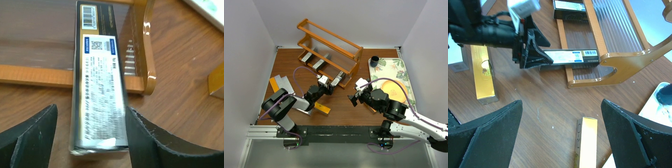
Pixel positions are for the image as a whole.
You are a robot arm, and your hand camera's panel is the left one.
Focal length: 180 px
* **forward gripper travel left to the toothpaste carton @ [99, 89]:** 24 millimeters
